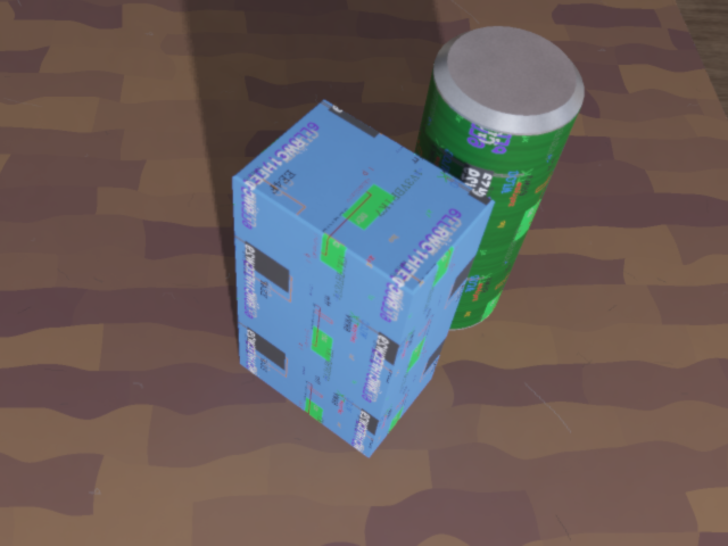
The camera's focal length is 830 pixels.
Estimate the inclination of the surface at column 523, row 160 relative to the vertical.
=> 0 degrees.
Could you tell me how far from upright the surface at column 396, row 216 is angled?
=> 90 degrees.
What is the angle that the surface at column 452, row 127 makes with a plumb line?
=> 0 degrees.
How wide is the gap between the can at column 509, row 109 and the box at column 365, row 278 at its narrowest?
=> 18 mm.
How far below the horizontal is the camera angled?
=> 55 degrees.
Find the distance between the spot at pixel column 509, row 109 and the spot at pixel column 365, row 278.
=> 76 mm.
